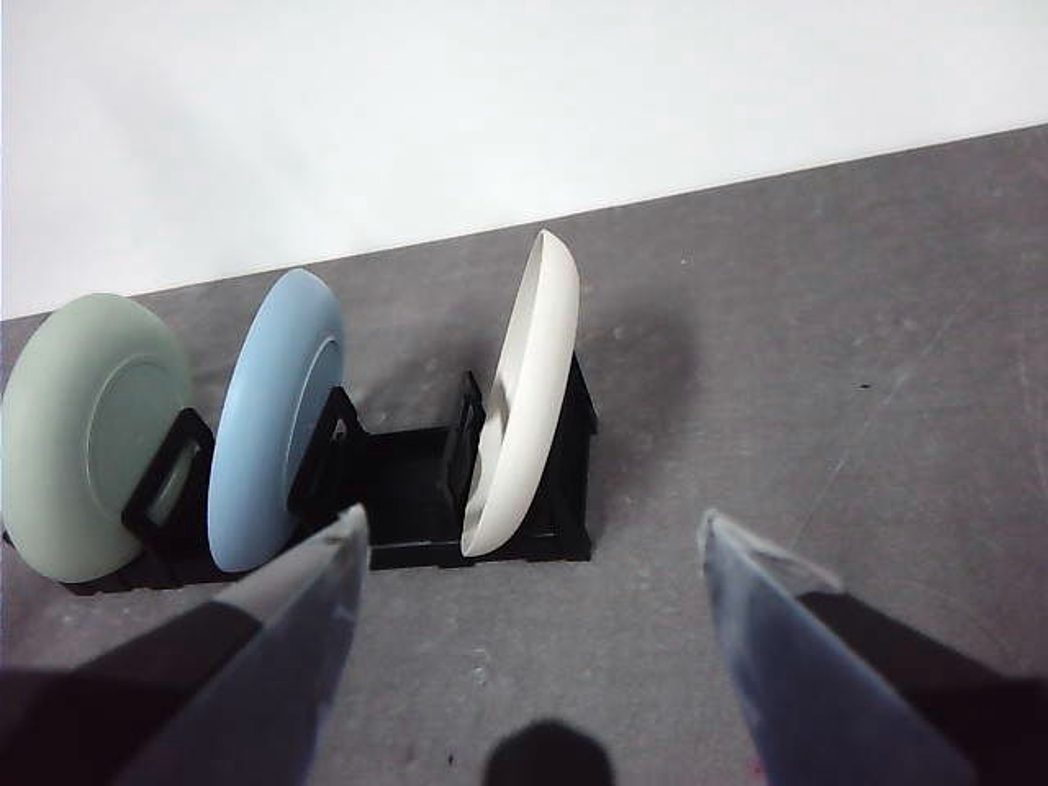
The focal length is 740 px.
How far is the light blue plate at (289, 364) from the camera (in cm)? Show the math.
Actual span ≈ 18.2 cm
Opposite edges: (225, 568), (319, 280)
Span in the image = √((319 - 225)² + (568 - 280)²) = 303 px
Depth = focal length · actual span / span in the image = 740 · 18.2 / 303 = 44.4 cm
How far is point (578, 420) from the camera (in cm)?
50.2
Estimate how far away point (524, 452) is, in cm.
36.1
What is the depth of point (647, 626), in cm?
42.3
